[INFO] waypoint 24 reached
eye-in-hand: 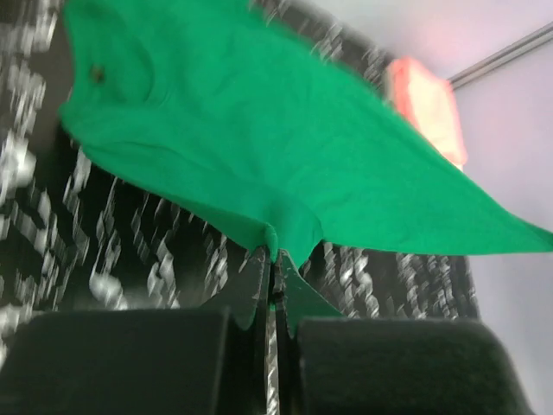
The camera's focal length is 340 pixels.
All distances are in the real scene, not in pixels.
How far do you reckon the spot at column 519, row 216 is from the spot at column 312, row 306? 34.7 inches
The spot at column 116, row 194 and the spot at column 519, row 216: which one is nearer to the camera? the spot at column 116, row 194
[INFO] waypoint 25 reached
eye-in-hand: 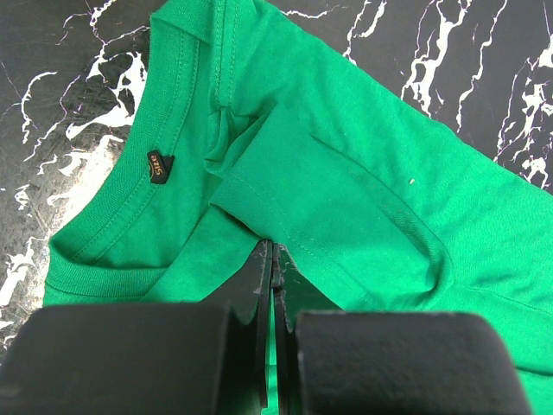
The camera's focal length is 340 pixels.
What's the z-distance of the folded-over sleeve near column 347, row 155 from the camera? 8.5 inches
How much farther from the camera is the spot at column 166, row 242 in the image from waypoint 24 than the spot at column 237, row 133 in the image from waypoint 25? 6.9 inches
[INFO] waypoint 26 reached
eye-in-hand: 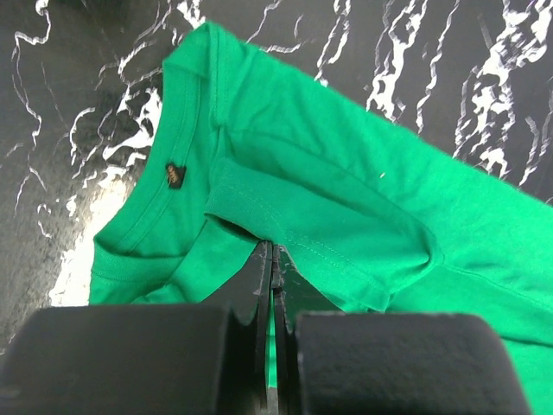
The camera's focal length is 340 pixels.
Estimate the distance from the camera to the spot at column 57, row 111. 8.8 inches
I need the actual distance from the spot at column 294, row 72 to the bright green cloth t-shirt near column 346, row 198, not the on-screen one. 4.2 inches
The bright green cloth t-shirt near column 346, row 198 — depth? 10.7 inches
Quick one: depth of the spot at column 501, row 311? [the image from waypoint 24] 30.6 inches
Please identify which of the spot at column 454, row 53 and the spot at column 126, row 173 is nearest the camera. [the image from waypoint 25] the spot at column 126, row 173
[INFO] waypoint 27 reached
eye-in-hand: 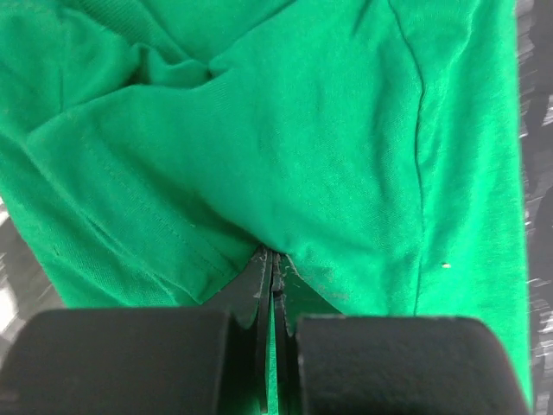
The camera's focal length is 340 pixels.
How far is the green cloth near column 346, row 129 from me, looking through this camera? 5.7 inches
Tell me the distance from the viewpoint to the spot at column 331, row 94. 5.5 inches
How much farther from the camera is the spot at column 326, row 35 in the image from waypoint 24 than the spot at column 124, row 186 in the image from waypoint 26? 16.5 inches
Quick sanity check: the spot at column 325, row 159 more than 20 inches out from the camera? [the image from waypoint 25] no
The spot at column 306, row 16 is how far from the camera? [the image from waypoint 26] 10.3 inches
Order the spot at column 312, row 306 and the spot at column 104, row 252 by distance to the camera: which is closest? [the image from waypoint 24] the spot at column 312, row 306
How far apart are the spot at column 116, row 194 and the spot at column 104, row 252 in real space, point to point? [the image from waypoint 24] 2.4 inches
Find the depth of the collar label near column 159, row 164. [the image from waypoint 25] 7.2 inches
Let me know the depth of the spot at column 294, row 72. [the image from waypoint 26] 9.9 inches
